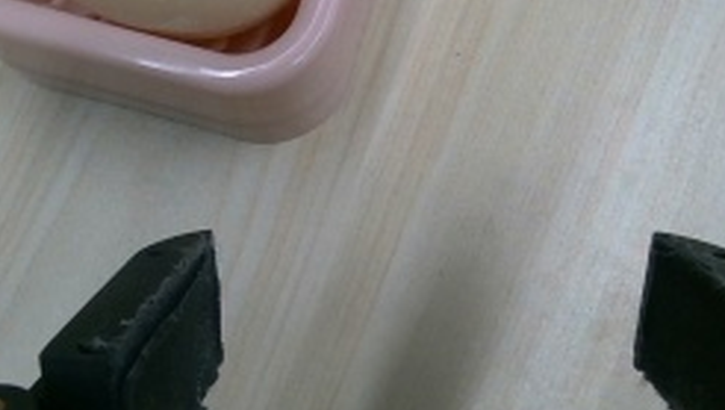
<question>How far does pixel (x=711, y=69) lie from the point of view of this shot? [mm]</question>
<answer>151</answer>
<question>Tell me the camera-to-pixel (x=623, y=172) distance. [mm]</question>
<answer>148</answer>
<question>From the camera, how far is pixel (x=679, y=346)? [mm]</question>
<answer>88</answer>
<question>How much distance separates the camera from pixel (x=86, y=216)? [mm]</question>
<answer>148</answer>
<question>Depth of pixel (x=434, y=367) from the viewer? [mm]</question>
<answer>143</answer>
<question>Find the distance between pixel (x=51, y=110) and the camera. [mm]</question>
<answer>151</answer>
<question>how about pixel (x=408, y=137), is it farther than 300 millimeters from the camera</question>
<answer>No</answer>
